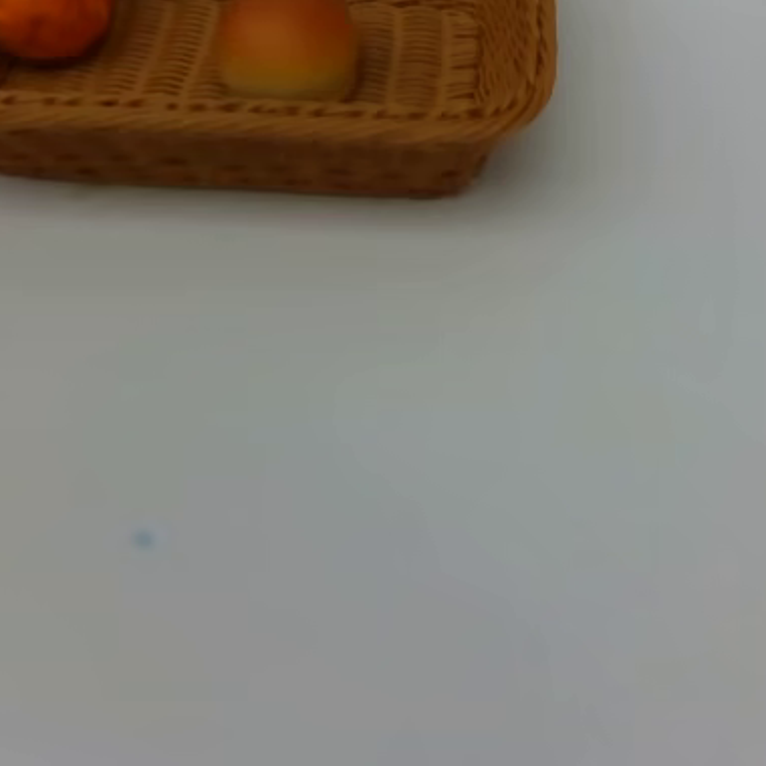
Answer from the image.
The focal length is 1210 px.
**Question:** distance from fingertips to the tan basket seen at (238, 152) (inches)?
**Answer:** 16.0 inches

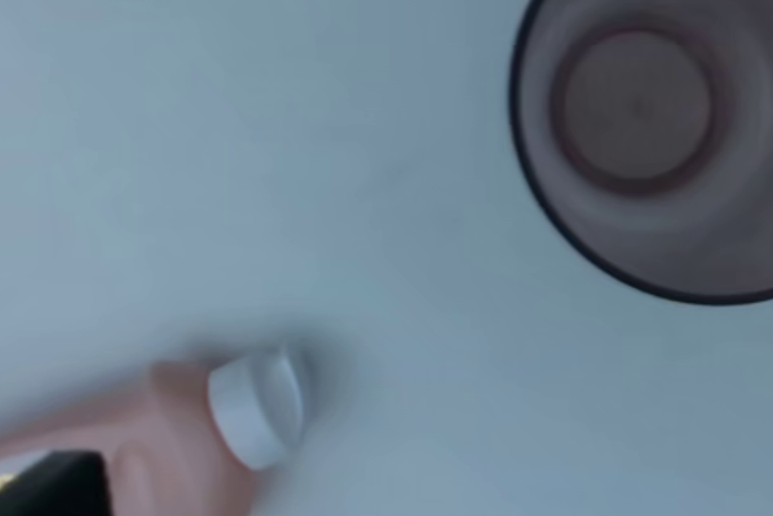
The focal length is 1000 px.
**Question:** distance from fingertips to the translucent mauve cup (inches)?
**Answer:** 6.8 inches

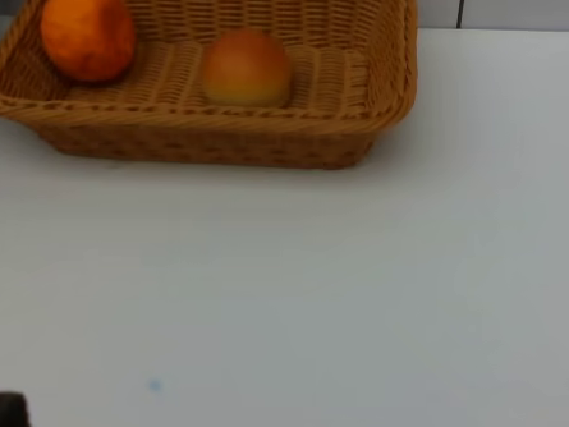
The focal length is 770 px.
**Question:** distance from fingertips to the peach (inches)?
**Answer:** 17.7 inches

